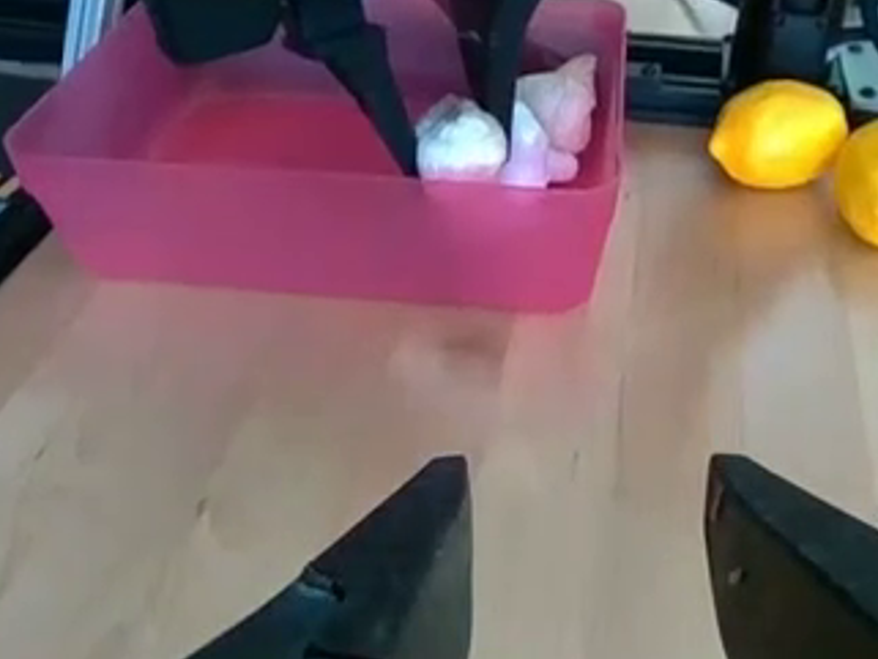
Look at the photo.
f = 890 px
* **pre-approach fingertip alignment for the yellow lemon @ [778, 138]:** right by 12.4 cm, up by 0.0 cm
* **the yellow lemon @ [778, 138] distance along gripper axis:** 34.2 cm
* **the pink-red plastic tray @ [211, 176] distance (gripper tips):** 28.4 cm
